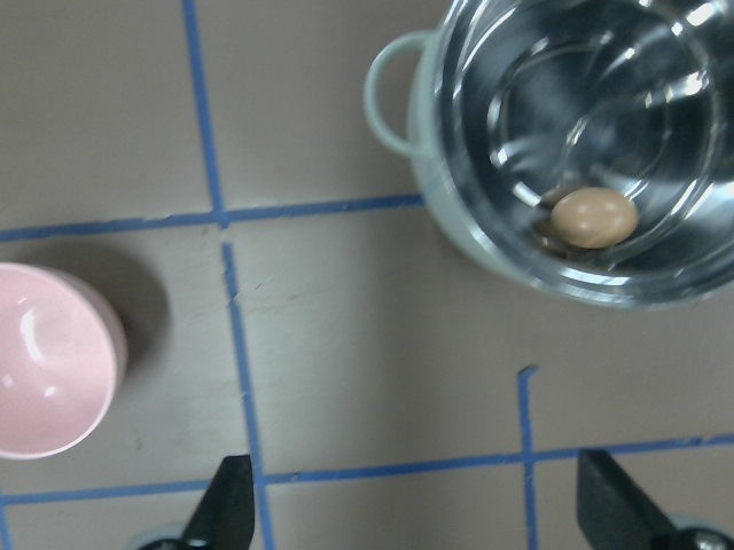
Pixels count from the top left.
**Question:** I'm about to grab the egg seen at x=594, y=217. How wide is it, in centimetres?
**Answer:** About 5.6 cm.

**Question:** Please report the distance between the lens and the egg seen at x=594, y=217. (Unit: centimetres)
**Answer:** About 35.2 cm.

